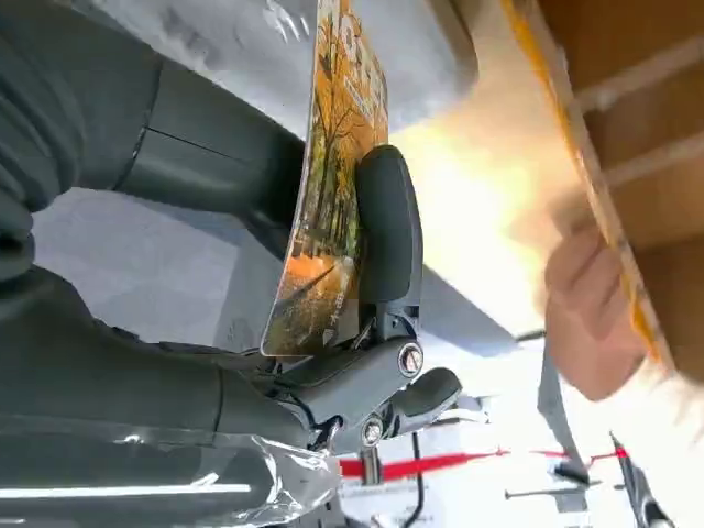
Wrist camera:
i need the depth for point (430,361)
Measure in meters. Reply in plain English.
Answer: From the lens, point (430,361) is about 3.823 meters away.
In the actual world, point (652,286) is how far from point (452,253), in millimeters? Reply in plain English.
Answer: The Euclidean distance from point (652,286) to point (452,253) measures 178 millimeters.
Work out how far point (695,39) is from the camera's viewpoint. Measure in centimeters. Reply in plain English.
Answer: From the viewpoint of this photo, point (695,39) is 10.5 centimeters away.
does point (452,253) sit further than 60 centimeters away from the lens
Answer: no
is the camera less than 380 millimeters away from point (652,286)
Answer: yes
